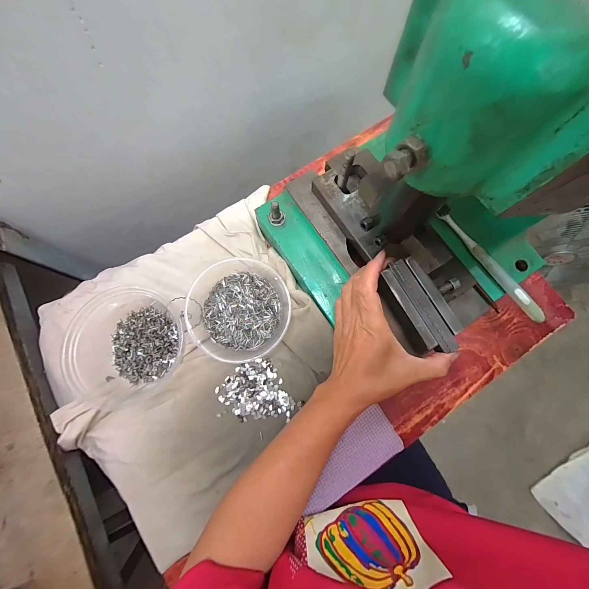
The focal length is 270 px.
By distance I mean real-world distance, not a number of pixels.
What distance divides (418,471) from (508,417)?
0.823 meters

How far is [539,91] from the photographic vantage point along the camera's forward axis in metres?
0.096

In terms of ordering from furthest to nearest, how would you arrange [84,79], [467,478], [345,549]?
[467,478] > [84,79] > [345,549]

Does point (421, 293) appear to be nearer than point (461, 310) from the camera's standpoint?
Yes

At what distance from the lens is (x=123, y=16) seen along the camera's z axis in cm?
27.9

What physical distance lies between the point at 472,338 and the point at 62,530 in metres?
0.528

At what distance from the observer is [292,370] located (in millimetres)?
338

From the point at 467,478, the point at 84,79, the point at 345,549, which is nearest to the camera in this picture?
the point at 345,549

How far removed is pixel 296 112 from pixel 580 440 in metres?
1.480

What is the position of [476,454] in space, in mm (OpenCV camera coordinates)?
(661, 580, 972)

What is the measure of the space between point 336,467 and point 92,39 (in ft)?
1.762

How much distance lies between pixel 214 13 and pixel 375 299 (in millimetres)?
390

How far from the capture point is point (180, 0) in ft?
0.968

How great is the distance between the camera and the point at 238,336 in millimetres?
331

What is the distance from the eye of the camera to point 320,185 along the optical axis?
31.3 centimetres

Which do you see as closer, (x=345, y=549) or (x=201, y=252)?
(x=345, y=549)

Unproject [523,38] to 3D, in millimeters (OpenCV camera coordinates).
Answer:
(75, -84, 88)

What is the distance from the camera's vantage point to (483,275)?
320 mm

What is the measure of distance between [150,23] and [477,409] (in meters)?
1.311

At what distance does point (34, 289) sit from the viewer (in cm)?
42.9

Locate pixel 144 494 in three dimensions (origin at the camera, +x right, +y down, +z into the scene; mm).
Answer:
(-179, 238, 320)

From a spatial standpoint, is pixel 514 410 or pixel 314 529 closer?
pixel 314 529

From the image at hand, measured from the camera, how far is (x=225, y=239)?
386 mm
